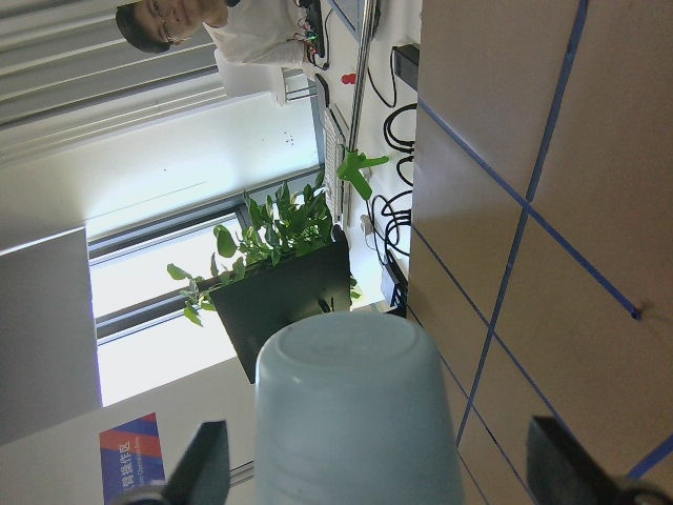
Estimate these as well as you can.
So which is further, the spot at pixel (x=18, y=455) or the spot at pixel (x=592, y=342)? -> spot at pixel (x=18, y=455)
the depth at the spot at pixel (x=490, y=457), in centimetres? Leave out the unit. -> 87.8
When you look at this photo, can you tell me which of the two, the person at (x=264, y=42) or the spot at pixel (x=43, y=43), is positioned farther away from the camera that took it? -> spot at pixel (x=43, y=43)
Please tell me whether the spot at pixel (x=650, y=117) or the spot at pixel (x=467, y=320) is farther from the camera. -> spot at pixel (x=467, y=320)
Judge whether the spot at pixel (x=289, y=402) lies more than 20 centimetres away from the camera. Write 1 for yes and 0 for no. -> 0
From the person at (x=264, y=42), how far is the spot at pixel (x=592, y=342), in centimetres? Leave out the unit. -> 134.2
